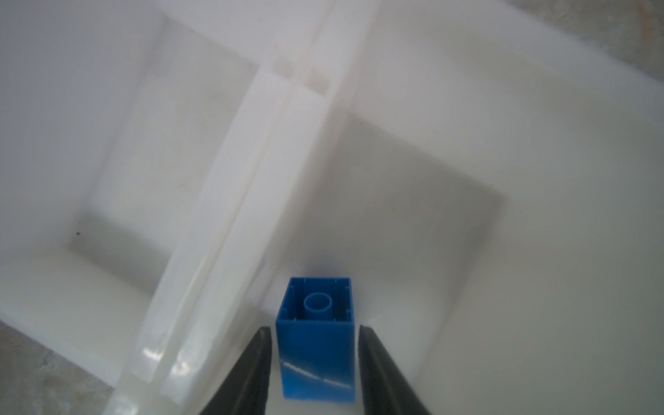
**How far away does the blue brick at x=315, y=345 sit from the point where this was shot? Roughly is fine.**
10 cm

